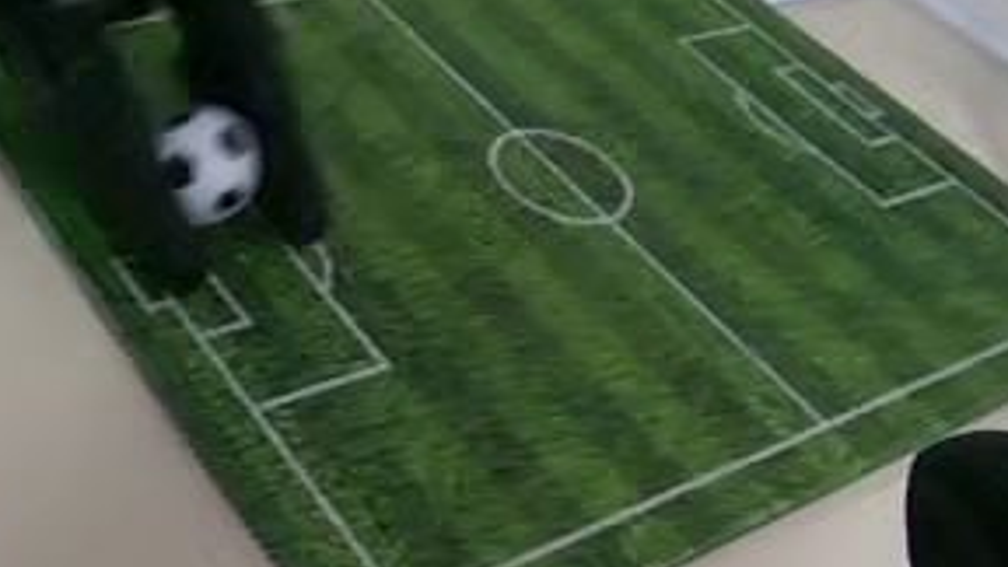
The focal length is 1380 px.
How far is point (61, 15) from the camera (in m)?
0.251
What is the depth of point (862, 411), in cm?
27.9
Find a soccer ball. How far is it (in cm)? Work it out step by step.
Pixel: (215, 166)
Endpoints: (190, 116), (238, 213)
Span in the image = √((238 - 190)² + (213 - 116)²) = 108 px
Actual span ≈ 2.1 cm
Distance from the camera = focal length · actual span / span in the image = 1380 · 2.1 / 108 = 26.8 cm
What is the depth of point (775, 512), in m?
0.254
